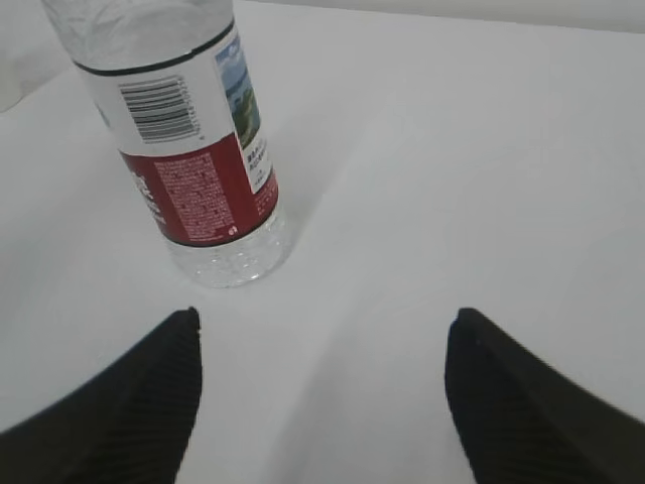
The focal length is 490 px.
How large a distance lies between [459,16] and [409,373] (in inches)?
14.32

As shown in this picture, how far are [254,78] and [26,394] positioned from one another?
28.7cm

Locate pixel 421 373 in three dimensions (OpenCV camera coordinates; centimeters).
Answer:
(4.0, 6.2, 20.7)

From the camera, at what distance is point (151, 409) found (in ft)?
0.283

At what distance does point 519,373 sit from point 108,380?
0.227 ft

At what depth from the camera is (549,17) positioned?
0.425 metres

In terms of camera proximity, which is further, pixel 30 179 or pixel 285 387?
pixel 30 179

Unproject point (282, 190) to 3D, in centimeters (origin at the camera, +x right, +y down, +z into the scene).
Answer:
(-2.6, -2.1, 30.6)

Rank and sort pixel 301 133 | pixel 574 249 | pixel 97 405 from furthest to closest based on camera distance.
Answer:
pixel 301 133, pixel 574 249, pixel 97 405

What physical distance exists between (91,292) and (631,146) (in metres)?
0.315

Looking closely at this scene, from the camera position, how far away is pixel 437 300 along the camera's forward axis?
23.1 cm

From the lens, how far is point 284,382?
0.212 meters

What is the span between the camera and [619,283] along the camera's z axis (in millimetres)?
226

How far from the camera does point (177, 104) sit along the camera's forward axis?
0.583 feet

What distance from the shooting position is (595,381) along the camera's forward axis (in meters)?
0.195

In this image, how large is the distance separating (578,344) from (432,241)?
8.2 cm

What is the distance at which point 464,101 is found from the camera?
0.350 m

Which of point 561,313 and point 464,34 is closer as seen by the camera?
point 561,313

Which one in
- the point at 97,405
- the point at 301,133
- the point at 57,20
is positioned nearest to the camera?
the point at 97,405

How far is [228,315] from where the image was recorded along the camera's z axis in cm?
24.1

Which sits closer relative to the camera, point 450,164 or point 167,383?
point 167,383

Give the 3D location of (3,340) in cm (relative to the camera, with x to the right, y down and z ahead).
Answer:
(-16.1, 5.8, 25.0)

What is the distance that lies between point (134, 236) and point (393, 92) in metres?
0.210
